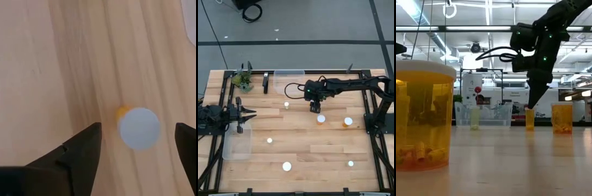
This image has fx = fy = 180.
**Tell me the gap between the fingertips and the medicine bottle @ (139, 128). Reply in plain English.**
About 0.2 centimeters from the medicine bottle @ (139, 128).

